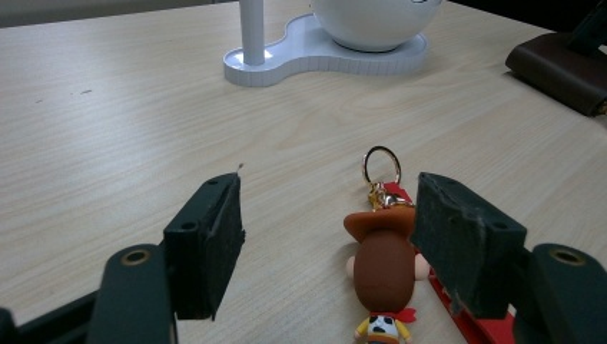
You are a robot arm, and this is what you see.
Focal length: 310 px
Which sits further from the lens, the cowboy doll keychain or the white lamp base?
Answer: the white lamp base
